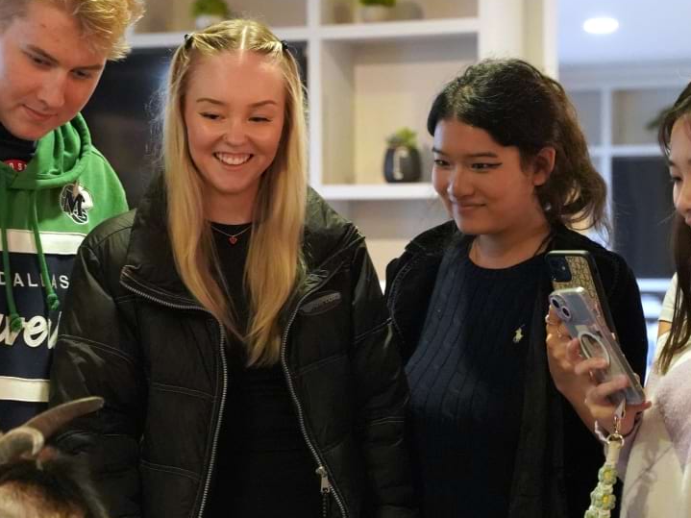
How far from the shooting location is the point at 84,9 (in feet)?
6.07

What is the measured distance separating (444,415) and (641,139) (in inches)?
364

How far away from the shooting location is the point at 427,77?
4424mm

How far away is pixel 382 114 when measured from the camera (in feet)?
14.8

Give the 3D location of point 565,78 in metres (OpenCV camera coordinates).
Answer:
(1.90, -1.56, 11.04)

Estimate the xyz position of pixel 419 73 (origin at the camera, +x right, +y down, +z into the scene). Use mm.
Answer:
(256, -639, 4442)

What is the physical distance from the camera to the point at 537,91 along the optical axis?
2.22 m

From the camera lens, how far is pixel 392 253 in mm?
4513

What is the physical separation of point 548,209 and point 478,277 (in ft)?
0.57

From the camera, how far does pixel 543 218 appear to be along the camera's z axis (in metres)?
2.19

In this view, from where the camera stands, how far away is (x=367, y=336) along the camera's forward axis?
1.90m

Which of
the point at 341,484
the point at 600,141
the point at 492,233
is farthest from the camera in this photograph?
the point at 600,141

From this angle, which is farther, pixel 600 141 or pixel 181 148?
pixel 600 141

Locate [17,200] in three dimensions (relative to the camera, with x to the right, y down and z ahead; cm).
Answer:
(-48, -8, 191)

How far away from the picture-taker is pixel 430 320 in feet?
7.21

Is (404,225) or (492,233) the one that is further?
(404,225)

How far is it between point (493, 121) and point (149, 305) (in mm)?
699

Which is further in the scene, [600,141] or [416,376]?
[600,141]

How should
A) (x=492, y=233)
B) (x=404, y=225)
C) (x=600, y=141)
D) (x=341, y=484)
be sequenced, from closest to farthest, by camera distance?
(x=341, y=484) → (x=492, y=233) → (x=404, y=225) → (x=600, y=141)

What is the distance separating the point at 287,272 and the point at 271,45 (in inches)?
13.5

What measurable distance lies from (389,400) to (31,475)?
0.82 metres

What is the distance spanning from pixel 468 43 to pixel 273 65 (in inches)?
99.0

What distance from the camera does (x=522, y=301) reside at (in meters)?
2.09
